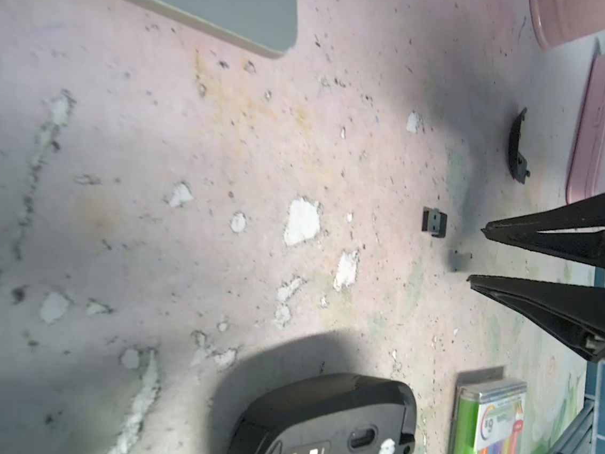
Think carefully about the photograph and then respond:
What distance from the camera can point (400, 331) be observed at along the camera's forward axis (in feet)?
0.664

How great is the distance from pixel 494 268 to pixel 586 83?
0.315 metres

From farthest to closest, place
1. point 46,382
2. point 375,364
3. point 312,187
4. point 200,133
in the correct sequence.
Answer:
point 375,364 → point 312,187 → point 200,133 → point 46,382

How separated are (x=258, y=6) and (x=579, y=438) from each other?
2.316 feet

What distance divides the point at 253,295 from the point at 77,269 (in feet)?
0.194

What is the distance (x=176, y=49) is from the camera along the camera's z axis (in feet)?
0.390

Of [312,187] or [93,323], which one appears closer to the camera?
[93,323]

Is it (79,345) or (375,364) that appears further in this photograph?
(375,364)

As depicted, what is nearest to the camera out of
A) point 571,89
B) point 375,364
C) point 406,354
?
point 375,364

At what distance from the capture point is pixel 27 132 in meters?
0.092

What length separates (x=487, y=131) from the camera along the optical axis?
10.98 inches

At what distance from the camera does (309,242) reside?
0.155 meters

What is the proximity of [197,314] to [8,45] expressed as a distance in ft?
0.265

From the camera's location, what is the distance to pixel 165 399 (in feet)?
0.362

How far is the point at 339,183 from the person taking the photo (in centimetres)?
16.9

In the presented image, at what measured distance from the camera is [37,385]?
0.289 ft

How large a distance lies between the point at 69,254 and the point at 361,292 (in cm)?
12.6

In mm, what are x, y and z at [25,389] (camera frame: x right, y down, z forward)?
(-72, 39, 86)

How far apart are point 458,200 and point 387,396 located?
0.503 ft

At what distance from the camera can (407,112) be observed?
207 millimetres

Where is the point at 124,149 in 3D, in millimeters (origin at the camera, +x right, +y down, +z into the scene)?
(-51, -20, 107)

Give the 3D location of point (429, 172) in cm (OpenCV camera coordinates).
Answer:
(7.6, -2.8, 22.3)

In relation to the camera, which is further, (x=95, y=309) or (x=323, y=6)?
(x=323, y=6)
